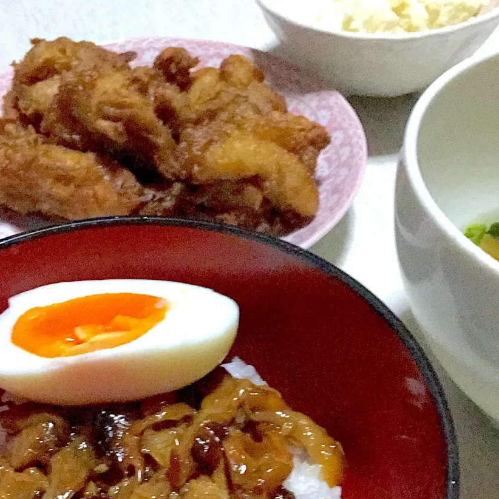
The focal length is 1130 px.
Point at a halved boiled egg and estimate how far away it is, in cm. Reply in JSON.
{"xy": [108, 340], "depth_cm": 24.3}
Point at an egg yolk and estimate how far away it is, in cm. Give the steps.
Position in the image: (87, 324)
Opposite edges: (11, 338), (168, 307)
Span in pixels = √((168 - 11)² + (338 - 307)²) = 160 px
True span ≈ 3.5 cm
Depth = focal length · true span / span in pixels = 1130 · 3.5 / 160 = 24.7 cm
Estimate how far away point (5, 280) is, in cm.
24.9
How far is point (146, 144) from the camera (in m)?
0.29
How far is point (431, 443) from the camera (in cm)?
21.3
